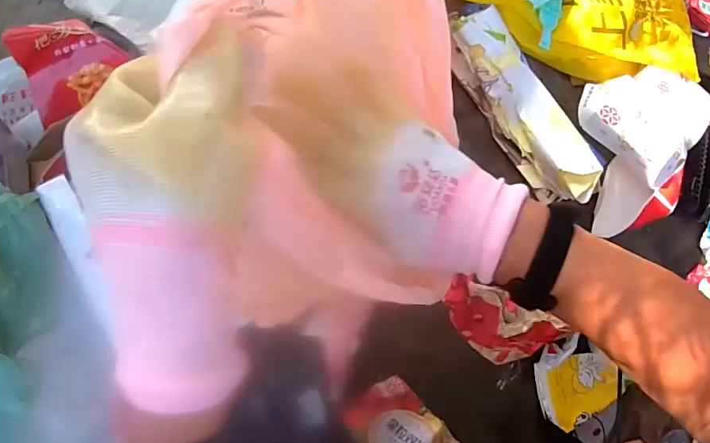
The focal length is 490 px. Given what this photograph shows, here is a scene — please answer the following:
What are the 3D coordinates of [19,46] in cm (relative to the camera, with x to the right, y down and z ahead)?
(-38.1, -21.4, 43.9)

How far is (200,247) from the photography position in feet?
0.550

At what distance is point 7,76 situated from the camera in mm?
581

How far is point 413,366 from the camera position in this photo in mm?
618

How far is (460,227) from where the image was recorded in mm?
301

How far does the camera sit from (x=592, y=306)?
28.6 cm

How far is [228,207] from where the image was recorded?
17.7cm

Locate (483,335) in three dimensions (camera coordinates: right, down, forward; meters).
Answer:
(0.160, 0.139, 0.576)

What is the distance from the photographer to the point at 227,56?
0.614 ft

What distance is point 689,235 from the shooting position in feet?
1.952

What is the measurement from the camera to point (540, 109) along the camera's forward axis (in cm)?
54.3

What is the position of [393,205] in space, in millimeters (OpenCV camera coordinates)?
(24, -10, 301)
